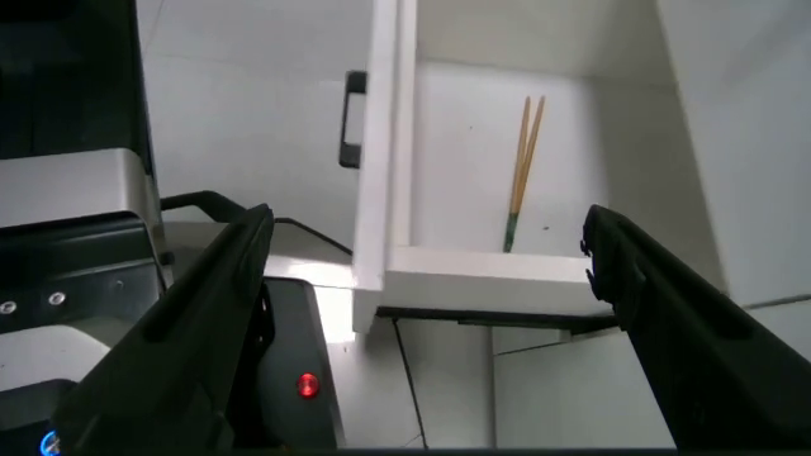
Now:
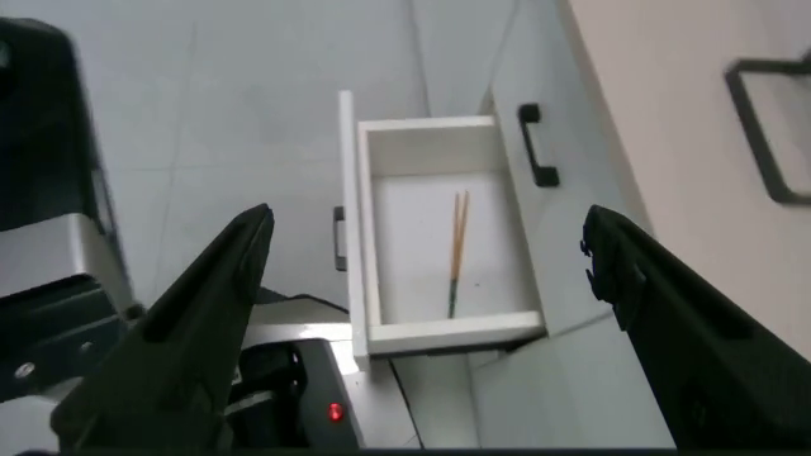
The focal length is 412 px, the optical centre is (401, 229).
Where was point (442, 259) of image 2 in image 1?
[500, 182]
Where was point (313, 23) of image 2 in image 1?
out of view
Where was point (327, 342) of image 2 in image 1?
[310, 286]
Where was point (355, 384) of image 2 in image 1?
[341, 350]
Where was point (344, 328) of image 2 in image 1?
[337, 271]
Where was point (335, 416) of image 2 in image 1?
[307, 391]
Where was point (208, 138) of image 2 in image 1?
[193, 26]
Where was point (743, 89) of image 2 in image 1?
out of view
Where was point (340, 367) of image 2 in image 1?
[322, 324]
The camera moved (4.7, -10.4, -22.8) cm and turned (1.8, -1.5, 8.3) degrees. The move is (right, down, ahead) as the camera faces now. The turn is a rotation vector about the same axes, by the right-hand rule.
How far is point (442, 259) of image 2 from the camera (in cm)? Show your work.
In image 1: (500, 182)
Lens distortion: small
With the camera's turn undone = (500, 182) rotated by (-1.8, 1.5, -8.3) degrees = (504, 180)
Parallax in y = 180 - 259 = -79 px
Pixels from centre = 180 - 229 = -49 px
Depth = (focal length * move down - pixels from centre * move ahead) / parallax = (412 * (-10.4) - (-49) * (-22.8)) / (-79) = (-4284.8 - 1117.2) / (-79) = -5402 / (-79) = 68.4 cm
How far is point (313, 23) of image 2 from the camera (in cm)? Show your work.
In image 1: out of view, so can't triangulate
Depth by eye ≈ 136.2 cm
